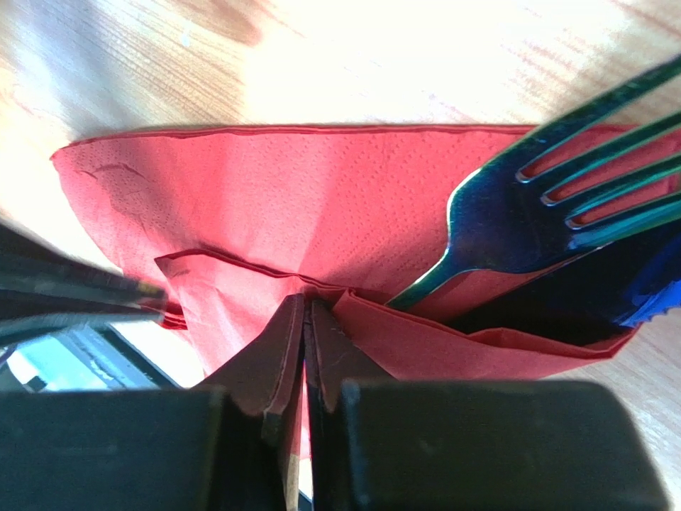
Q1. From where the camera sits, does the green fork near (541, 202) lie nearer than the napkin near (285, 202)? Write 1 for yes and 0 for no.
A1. 1

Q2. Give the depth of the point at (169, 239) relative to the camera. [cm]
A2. 17 centimetres

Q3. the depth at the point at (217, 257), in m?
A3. 0.16 metres

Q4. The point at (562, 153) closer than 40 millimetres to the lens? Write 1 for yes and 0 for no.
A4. 0

